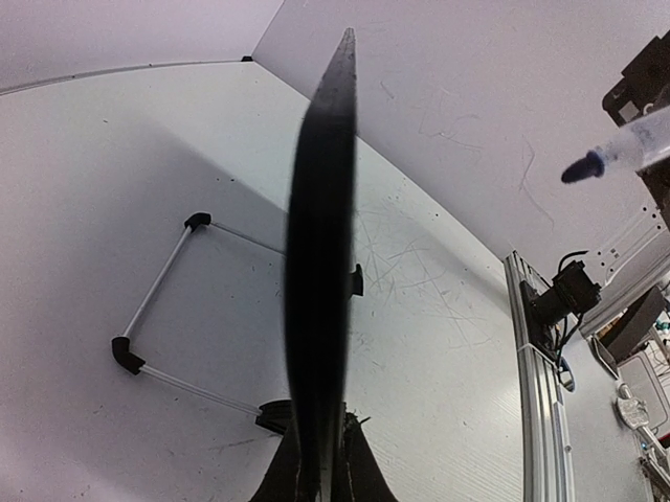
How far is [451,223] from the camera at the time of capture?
678mm

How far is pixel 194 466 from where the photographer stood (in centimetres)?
16.8

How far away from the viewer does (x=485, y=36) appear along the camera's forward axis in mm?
561

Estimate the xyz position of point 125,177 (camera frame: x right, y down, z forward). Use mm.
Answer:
(-184, -62, 287)

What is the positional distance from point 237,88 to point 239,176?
0.258 meters

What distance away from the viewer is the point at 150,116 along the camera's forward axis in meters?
0.370

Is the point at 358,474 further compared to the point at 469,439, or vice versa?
the point at 469,439

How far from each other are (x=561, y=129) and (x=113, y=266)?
76.3cm

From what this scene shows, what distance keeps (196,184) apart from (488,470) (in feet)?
1.349

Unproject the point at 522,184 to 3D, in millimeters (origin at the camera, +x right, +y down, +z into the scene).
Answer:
(414, -126, 666)

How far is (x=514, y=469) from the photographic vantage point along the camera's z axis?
30.0 cm

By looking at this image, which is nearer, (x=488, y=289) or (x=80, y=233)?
(x=80, y=233)

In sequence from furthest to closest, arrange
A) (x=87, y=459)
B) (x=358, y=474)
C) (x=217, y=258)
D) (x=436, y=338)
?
1. (x=436, y=338)
2. (x=217, y=258)
3. (x=87, y=459)
4. (x=358, y=474)

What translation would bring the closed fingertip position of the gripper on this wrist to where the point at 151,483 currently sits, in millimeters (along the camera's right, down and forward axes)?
(-95, 78, 53)

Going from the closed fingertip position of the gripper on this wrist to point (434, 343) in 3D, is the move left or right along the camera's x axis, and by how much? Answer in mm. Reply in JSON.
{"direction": "right", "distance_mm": 121}

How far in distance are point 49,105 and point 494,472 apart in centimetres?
60.3

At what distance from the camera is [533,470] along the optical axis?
0.307 meters

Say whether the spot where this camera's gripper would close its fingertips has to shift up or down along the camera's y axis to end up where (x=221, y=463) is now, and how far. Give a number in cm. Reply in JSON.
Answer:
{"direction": "down", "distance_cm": 7.8}

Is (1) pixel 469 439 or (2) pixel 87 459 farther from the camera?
(1) pixel 469 439

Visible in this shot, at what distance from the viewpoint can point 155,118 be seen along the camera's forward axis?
0.374 meters

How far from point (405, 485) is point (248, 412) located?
0.138 metres

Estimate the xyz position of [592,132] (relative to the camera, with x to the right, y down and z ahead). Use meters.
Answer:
(0.539, -0.228, 0.560)

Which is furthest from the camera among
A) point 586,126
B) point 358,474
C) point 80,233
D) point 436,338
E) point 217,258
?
point 586,126

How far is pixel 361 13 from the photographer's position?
622mm

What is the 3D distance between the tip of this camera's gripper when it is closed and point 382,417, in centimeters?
20.1

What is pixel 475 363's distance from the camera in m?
0.396

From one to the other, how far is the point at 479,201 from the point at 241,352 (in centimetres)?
63.8
